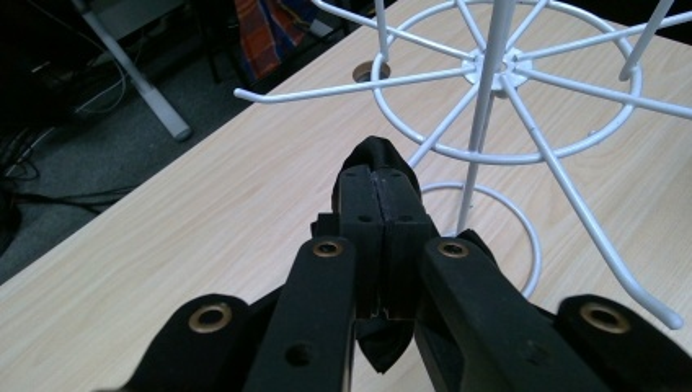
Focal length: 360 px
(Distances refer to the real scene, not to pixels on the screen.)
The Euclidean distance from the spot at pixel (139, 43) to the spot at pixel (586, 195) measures 1917 millimetres.
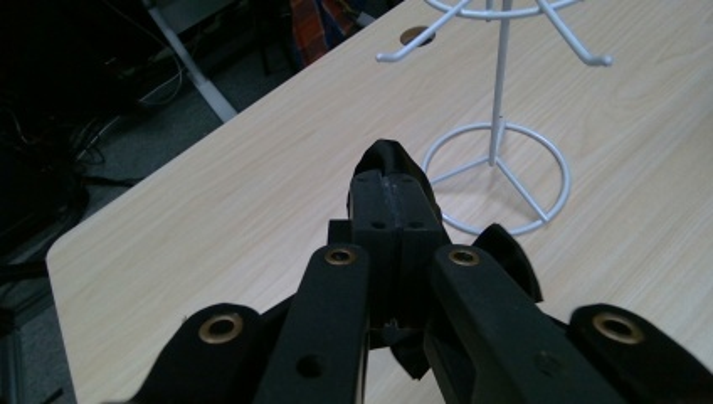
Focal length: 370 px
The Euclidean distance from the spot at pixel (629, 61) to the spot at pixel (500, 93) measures 260 millimetres.
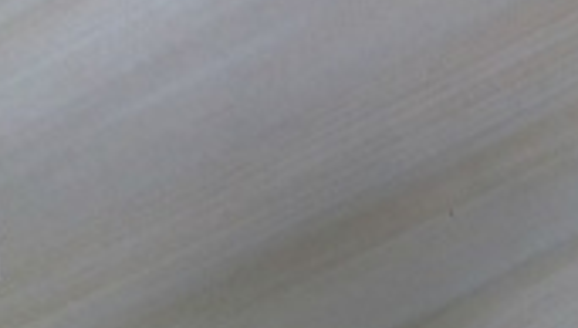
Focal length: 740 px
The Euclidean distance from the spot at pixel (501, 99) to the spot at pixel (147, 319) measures 105 millimetres.
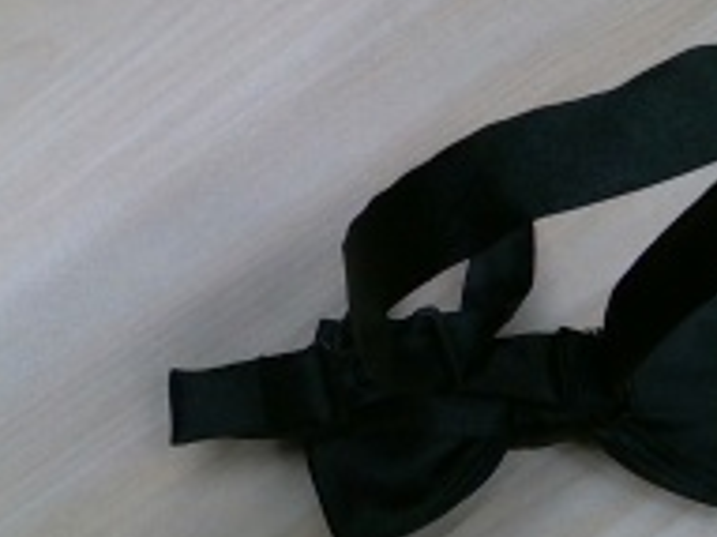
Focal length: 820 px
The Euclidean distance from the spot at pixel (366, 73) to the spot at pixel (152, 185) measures 58 millimetres.
